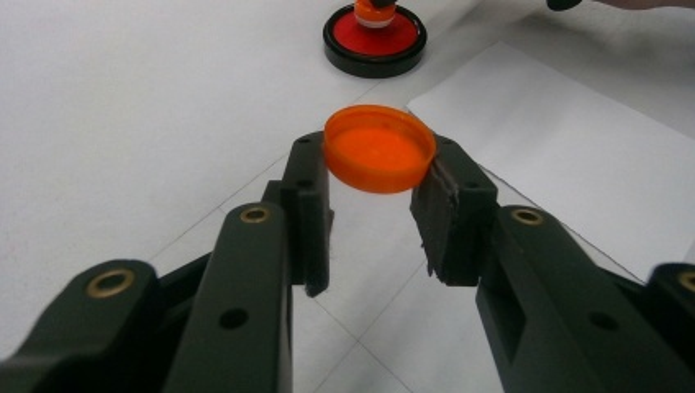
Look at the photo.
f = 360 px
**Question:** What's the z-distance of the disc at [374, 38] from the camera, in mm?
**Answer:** approximately 232 millimeters

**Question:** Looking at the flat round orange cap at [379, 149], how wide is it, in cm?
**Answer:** approximately 3 centimeters

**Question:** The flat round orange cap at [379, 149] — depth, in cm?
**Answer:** approximately 10 centimeters

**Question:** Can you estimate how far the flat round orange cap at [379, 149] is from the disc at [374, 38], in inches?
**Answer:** approximately 6 inches

